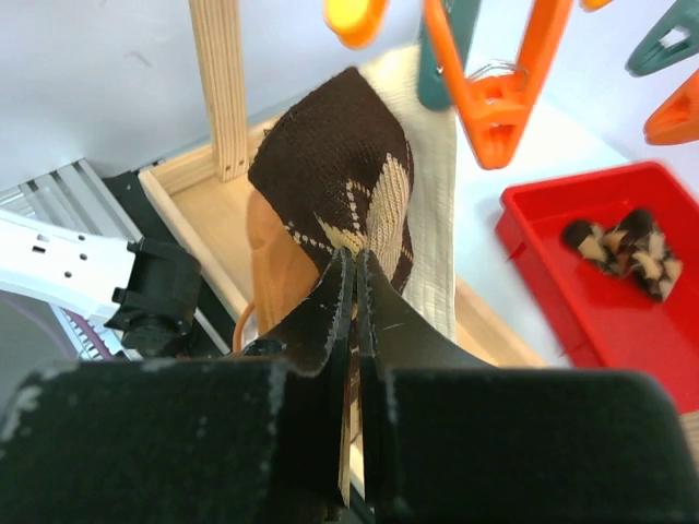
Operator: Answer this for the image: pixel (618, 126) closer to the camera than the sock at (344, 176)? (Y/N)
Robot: N.
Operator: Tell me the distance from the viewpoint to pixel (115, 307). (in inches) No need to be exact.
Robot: It's about 13 inches away.
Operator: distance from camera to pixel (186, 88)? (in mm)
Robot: About 631 millimetres from the camera.
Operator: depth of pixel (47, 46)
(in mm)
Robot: 489 millimetres.
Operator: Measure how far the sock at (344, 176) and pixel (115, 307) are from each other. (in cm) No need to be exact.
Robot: My estimate is 28 centimetres.
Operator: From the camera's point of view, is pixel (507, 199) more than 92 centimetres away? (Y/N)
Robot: N.
